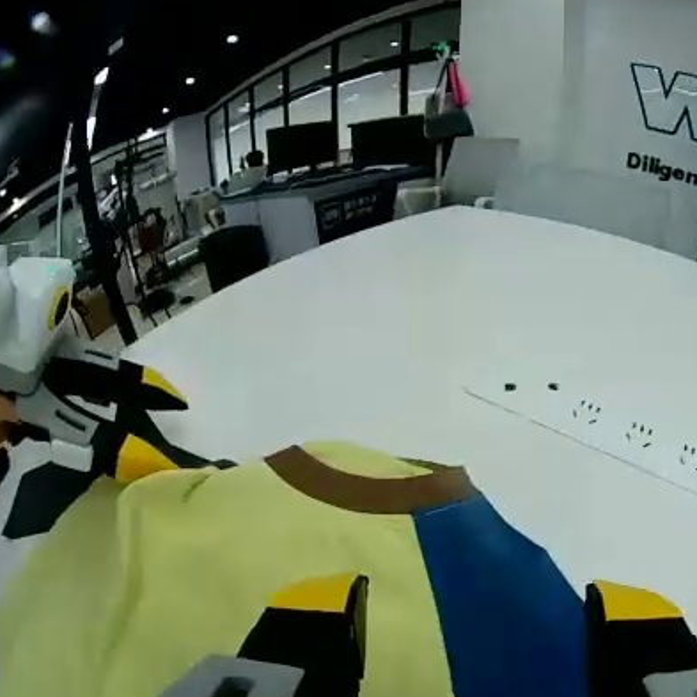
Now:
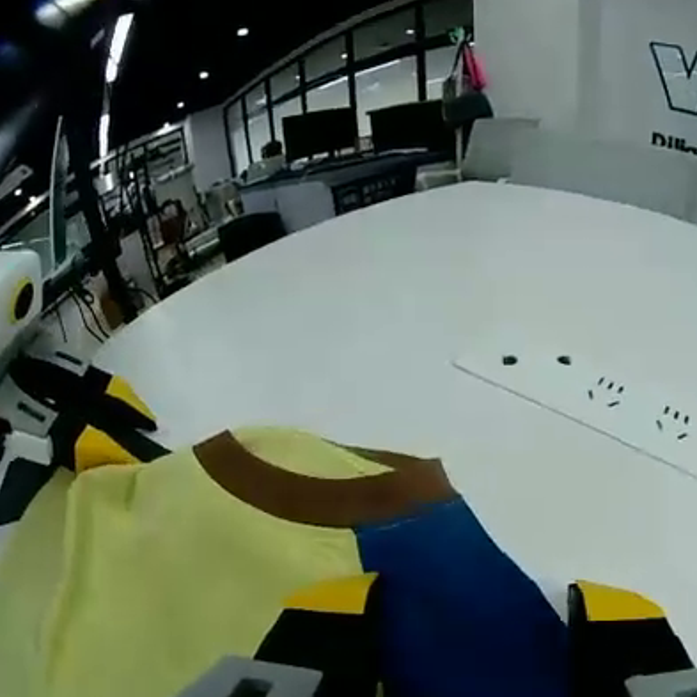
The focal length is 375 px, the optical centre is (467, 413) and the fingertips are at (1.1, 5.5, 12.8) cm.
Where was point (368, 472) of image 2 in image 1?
[415, 473]
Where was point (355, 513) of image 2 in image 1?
[408, 504]
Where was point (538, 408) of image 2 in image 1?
[534, 426]
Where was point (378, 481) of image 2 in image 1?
[423, 480]
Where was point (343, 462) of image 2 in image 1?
[395, 466]
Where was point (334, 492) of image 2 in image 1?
[391, 489]
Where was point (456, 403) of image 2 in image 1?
[469, 422]
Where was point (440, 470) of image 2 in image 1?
[464, 474]
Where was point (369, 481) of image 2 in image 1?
[417, 480]
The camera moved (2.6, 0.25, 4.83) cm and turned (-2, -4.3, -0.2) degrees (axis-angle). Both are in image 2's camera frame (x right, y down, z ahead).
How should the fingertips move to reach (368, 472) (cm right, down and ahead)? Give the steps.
Same point in image 1: (415, 473)
Lens distortion: small
Corrected for the turn = (415, 473) rotated by (2, 4.3, 0.2) degrees = (443, 459)
Disparity in x = 443 − 368 = 75 px
Pixels from centre = 443 − 467 = -24 px
Depth = (focal length × move right − pixels from centre × move ahead) / disparity = (375 × 2.6 − (-24) × 4.83) / 75 = (975 − (-115.92)) / 75 = 1090.92 / 75 = 14.5 cm
Right of the camera ≈ -4.0 cm
Down from the camera ≈ 2.4 cm
From the fingertips = (right, down, depth) − fingertips = (-4.0, 2.4, 14.5) − (1.1, 5.5, 12.8) = (-5.1, -3.1, 1.7) cm
Would closing now pinch that exact spot? no
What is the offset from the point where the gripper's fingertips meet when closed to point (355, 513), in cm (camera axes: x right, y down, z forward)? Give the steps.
Same point in image 1: (408, 504)
Lens distortion: small
Corrected for the turn = (408, 504) rotated by (2, 4.3, 0.2) degrees = (437, 489)
Disparity in x = 437 − 355 = 82 px
Pixels from centre = 437 − 467 = -30 px
Depth = (focal length × move right − pixels from centre × move ahead) / disparity = (375 × 2.6 − (-30) × 4.83) / 82 = (975 − (-144.9)) / 82 = 1119.9 / 82 = 13.7 cm
Right of the camera ≈ -4.3 cm
Down from the camera ≈ 3.9 cm
From the fingertips = (right, down, depth) − fingertips = (-4.3, 3.9, 13.7) − (1.1, 5.5, 12.8) = (-5.4, -1.6, 0.9) cm
Would closing now pinch that exact spot? no
